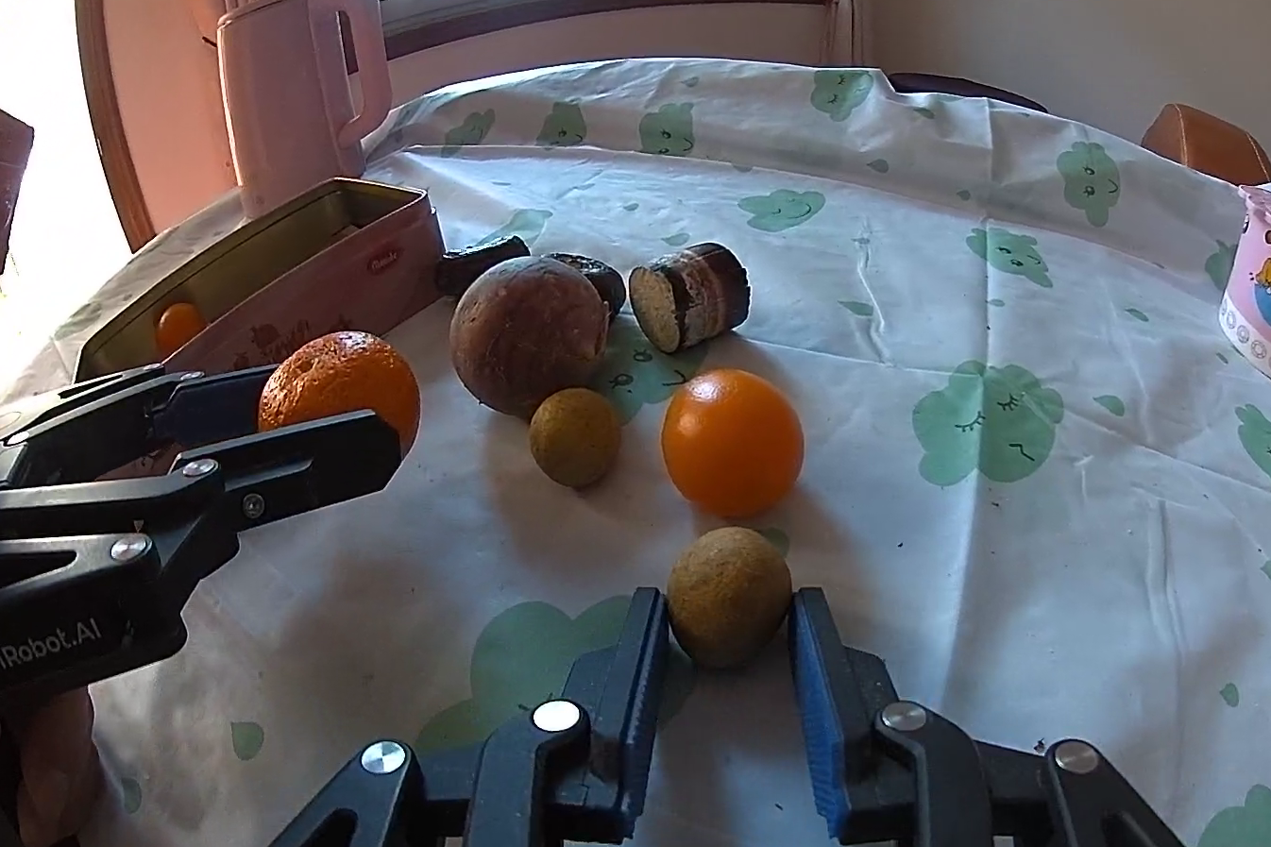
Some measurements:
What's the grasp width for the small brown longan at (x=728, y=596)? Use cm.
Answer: It measures about 2.8 cm.
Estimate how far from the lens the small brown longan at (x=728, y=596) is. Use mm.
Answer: 110 mm.
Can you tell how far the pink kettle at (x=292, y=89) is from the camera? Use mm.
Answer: I'd say 323 mm.
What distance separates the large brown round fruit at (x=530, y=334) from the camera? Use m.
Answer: Estimated at 0.154 m.
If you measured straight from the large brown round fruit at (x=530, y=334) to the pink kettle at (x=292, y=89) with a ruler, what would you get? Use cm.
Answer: Just about 46.3 cm.
